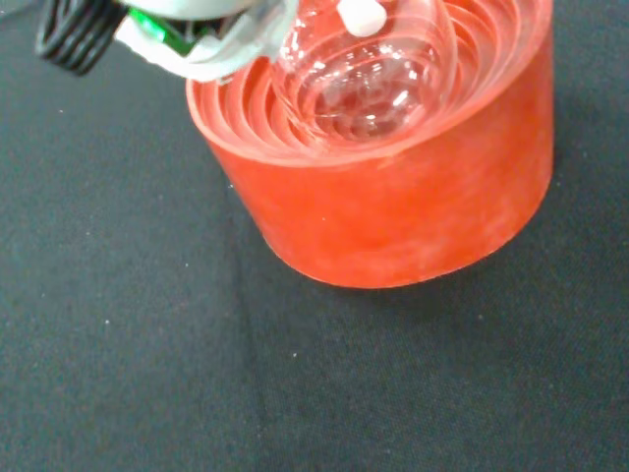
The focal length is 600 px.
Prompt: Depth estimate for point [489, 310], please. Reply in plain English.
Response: As far as I can tell, point [489, 310] is 15.1 cm from the camera.

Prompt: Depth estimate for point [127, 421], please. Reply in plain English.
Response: From where the picture was taken, point [127, 421] is about 16.2 cm away.

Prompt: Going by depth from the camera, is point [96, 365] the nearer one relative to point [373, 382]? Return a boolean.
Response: false

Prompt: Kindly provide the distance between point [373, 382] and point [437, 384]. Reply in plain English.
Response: Point [437, 384] lies at a distance from point [373, 382] of about 1.6 cm.

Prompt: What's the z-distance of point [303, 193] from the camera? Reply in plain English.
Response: In camera coordinates, point [303, 193] has a depth of 13.8 cm.

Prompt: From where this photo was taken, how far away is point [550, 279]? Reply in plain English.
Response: Along the camera's viewing axis, point [550, 279] is 15.2 cm out.

